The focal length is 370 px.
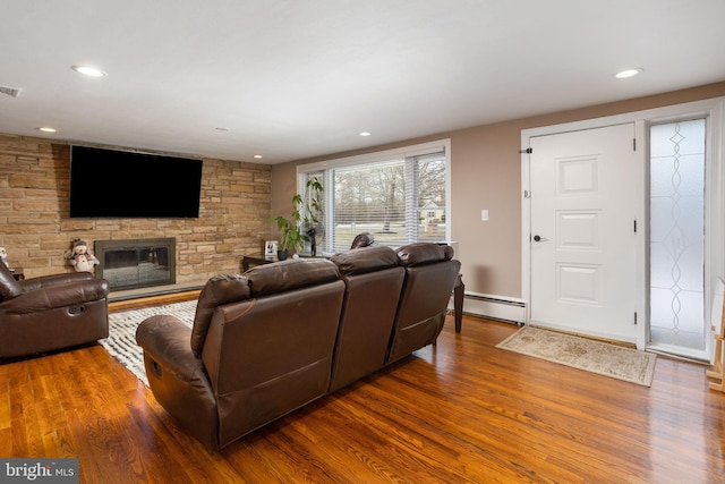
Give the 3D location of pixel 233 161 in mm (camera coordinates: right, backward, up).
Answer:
(-2251, -6523, 1408)

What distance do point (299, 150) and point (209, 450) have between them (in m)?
4.42

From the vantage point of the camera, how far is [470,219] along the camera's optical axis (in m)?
4.33

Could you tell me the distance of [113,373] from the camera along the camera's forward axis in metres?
2.76

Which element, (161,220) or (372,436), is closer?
(372,436)

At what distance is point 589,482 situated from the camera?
64.1 inches

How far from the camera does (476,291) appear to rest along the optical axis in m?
4.31

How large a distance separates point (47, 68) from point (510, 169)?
13.1 ft

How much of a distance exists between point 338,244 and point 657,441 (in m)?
4.70

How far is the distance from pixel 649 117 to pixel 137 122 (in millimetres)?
4870

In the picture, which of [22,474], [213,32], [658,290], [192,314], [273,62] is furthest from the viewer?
[192,314]

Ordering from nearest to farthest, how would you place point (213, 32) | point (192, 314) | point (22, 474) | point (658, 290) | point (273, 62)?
point (22, 474) < point (213, 32) < point (273, 62) < point (658, 290) < point (192, 314)

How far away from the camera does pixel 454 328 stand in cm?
386

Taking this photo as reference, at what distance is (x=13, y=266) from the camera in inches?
179

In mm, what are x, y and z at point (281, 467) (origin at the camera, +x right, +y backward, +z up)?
(-375, -1725, -1044)

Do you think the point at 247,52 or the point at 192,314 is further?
the point at 192,314

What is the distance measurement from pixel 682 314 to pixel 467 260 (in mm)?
1964

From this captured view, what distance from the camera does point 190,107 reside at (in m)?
3.40

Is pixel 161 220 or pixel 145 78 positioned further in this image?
pixel 161 220

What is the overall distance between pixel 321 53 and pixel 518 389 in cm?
253

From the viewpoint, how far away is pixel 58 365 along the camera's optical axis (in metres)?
2.93

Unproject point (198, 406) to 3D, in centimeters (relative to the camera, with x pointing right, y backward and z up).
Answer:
(-75, -171, -75)

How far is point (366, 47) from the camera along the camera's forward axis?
223cm
